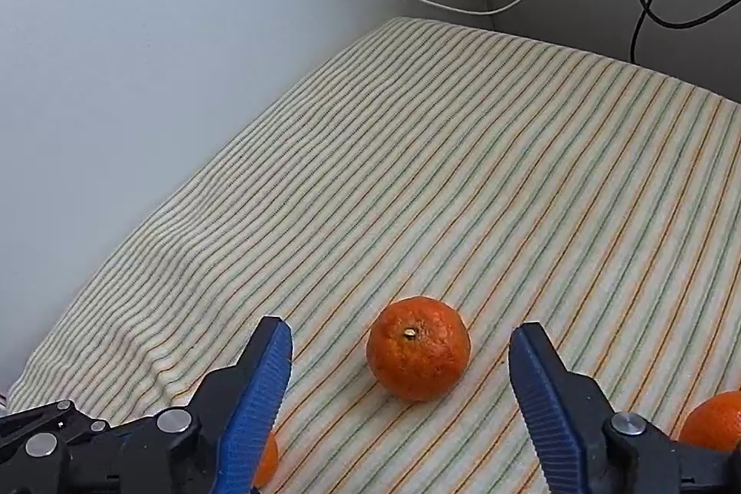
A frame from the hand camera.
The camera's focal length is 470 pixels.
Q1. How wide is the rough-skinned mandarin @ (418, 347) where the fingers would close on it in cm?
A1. About 3.8cm

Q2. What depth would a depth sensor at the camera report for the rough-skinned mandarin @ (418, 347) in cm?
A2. About 16.0cm

